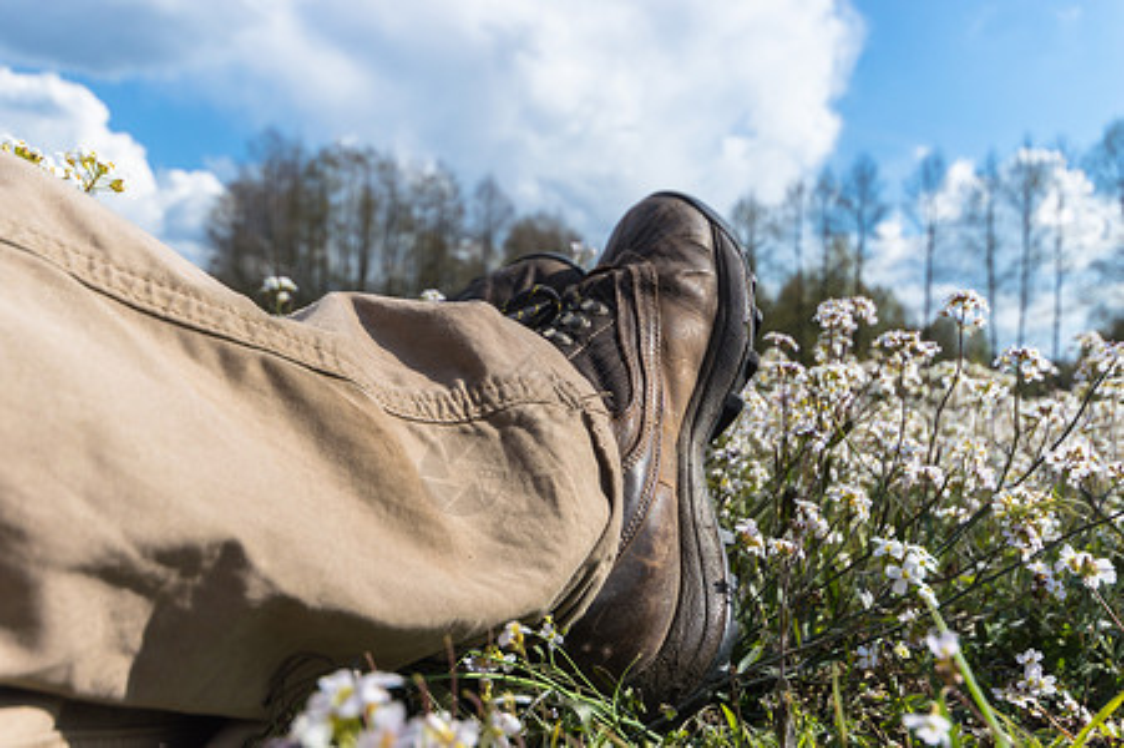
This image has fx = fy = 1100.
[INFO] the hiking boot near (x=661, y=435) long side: 296 millimetres
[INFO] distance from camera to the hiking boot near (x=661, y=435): 623 millimetres
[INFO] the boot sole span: 274 millimetres
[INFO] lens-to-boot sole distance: 620 millimetres
